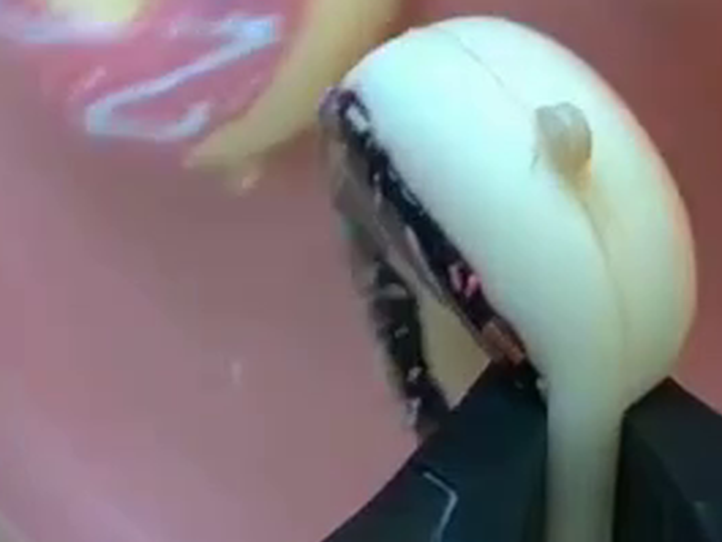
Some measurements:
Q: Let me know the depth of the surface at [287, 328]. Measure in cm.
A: 18 cm
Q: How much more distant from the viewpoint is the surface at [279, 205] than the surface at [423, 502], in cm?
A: 11 cm
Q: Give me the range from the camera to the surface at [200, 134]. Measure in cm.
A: 14 cm
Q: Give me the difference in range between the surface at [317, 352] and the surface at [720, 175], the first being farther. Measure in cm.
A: 4 cm
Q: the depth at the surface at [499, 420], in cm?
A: 8 cm
